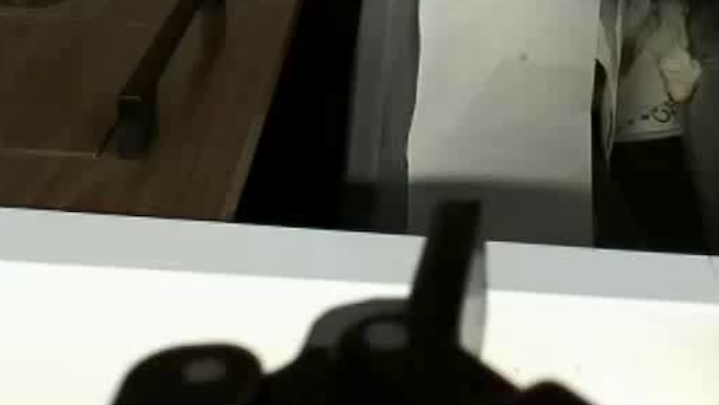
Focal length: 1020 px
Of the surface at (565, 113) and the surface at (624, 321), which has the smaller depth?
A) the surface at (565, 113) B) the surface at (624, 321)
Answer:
B
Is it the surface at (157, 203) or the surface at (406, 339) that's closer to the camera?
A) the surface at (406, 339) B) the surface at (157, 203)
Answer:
A
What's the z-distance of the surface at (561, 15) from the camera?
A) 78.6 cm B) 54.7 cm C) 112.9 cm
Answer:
A
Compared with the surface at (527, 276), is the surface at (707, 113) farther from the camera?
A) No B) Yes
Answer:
B
